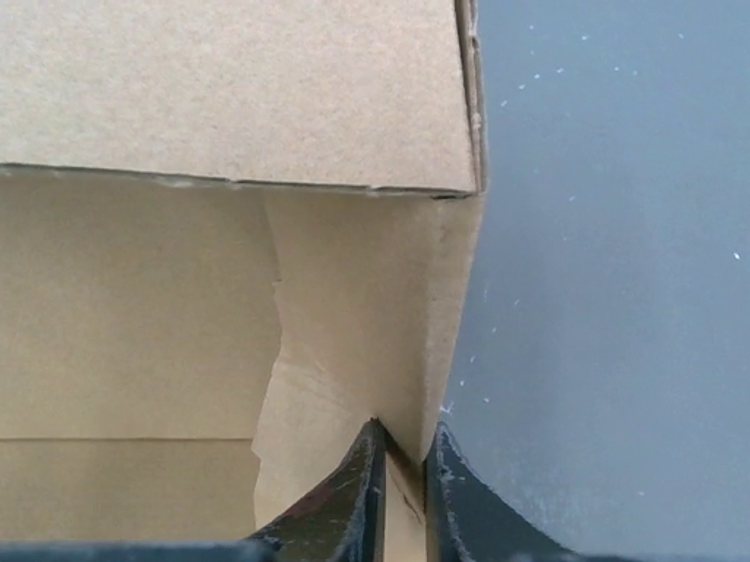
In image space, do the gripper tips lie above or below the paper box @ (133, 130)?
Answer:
below
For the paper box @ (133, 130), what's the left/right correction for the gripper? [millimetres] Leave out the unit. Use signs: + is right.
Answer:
-43
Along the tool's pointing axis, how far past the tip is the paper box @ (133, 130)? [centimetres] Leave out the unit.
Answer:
0.7
